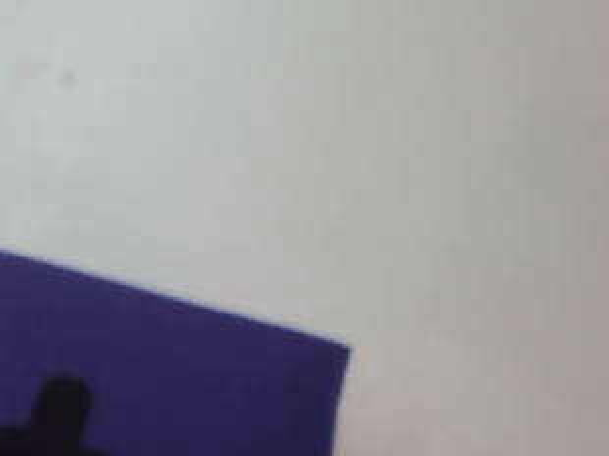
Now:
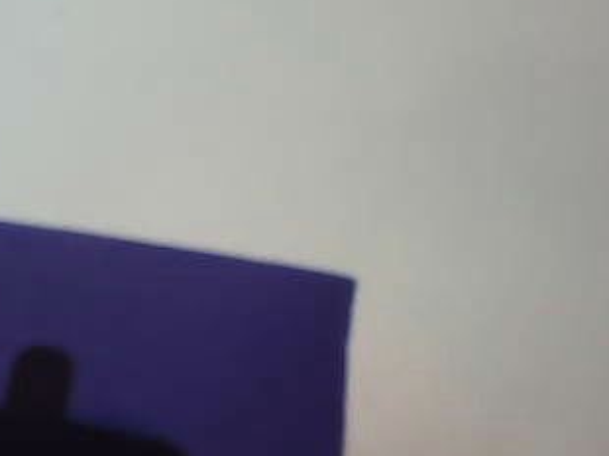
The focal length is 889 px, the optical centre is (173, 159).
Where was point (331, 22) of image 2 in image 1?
out of view
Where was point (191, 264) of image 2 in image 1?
on the gripper
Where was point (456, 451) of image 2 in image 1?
out of view
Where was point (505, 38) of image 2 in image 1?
out of view
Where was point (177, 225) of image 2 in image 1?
out of view
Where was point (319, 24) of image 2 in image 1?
out of view
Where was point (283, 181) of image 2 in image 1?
out of view
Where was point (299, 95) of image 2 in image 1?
out of view
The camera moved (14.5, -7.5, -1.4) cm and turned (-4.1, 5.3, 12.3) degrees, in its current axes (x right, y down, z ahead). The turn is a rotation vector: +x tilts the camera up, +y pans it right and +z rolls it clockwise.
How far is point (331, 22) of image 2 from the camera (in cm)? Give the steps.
Same point in image 1: out of view, so can't triangulate
Depth by eye ≈ 23.8 cm
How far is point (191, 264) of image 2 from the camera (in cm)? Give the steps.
Same point in image 1: it moves with the camera, so can't triangulate
Depth by eye ≈ 9.4 cm
